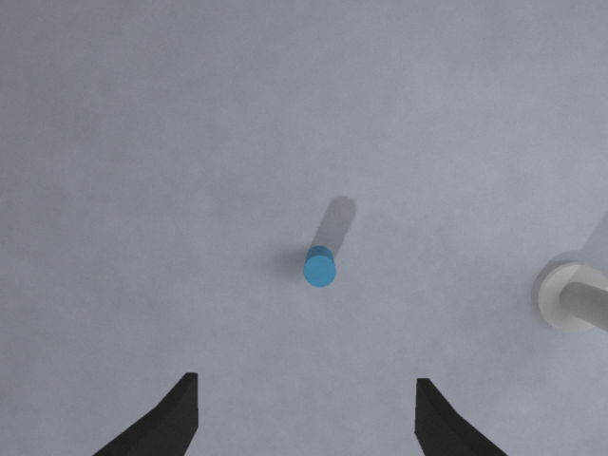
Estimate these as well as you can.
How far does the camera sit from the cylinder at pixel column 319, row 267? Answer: 43.1 centimetres
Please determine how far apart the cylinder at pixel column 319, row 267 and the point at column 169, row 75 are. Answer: 31.2 centimetres
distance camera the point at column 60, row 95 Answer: 50.9 centimetres
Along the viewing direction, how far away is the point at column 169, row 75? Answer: 50.1 centimetres
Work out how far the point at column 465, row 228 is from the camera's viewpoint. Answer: 50.4 centimetres
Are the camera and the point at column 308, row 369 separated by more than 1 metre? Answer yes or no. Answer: no
